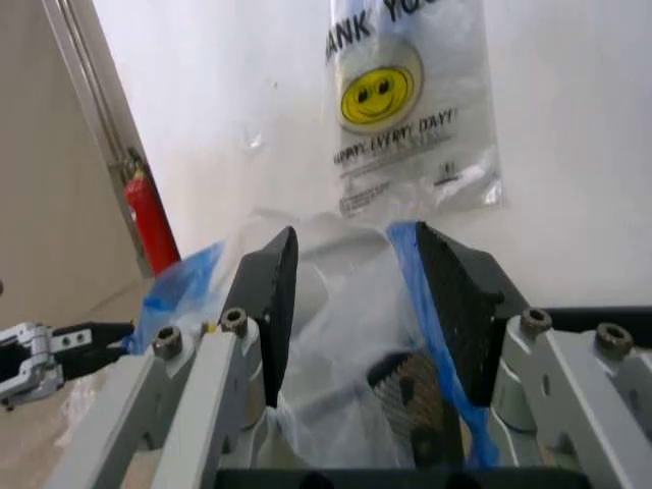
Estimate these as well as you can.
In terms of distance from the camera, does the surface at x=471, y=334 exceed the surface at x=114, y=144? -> no
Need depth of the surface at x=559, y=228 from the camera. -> 483 millimeters
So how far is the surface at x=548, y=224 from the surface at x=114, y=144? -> 4127 millimeters
